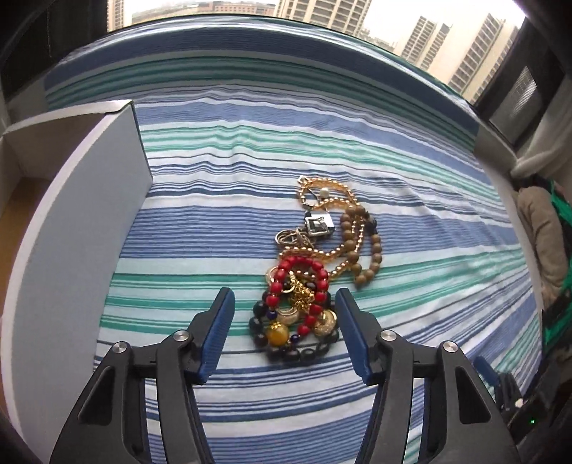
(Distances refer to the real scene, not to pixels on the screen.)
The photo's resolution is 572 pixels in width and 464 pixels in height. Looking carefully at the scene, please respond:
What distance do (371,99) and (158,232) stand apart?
0.482 m

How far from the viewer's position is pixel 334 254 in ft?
0.657

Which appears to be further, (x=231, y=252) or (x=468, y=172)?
(x=468, y=172)

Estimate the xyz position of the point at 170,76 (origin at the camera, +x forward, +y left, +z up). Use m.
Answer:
(0.290, 0.214, 0.302)

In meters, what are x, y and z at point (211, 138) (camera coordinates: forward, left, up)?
(0.246, 0.091, 0.123)

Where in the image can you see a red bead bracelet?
[286,271]

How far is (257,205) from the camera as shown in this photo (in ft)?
0.699

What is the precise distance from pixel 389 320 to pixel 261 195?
0.179 m

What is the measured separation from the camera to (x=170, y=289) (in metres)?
0.158

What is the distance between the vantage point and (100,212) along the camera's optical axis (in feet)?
0.403

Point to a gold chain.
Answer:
(322, 195)

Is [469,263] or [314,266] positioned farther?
[469,263]

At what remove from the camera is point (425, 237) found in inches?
9.80

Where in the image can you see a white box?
(72, 228)

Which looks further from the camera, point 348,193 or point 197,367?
point 348,193

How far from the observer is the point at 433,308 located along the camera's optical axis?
20.1 cm

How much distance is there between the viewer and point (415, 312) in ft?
0.640

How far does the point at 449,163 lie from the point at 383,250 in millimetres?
377

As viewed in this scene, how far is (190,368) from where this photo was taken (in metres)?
0.061

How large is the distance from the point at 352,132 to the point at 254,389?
366mm
